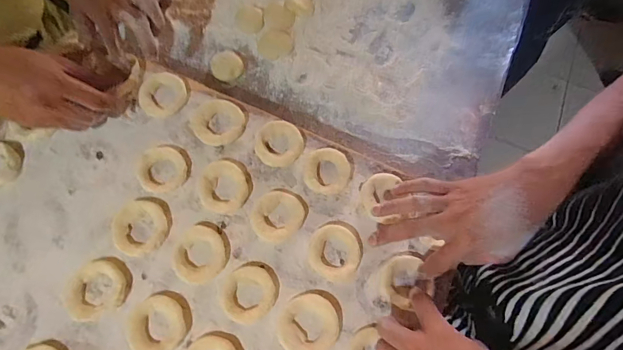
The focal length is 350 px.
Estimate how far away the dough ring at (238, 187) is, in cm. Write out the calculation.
Opposite edges: (225, 158), (225, 214)
True span ≈ 6.8 cm
Span in the image = 214 − 158 = 56 px
Distance = focal length × true span / span in the image = 350 × 6.8 / 56 = 42.5 cm
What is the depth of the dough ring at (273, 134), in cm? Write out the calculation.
Opposite edges: (254, 144), (305, 144)
True span ≈ 6.5 cm
Span in the image = 305 − 254 = 51 px
Distance = focal length × true span / span in the image = 350 × 6.5 / 51 = 44.6 cm
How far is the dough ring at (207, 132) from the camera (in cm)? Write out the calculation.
Opposite edges: (189, 122), (247, 122)
True span ≈ 7.5 cm
Span in the image = 247 − 189 = 58 px
Distance = focal length × true span / span in the image = 350 × 7.5 / 58 = 45.3 cm
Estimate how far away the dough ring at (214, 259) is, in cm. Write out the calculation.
Opposite edges: (201, 221), (201, 283)
True span ≈ 7.1 cm
Span in the image = 283 − 221 = 62 px
Distance = focal length × true span / span in the image = 350 × 7.1 / 62 = 40.1 cm
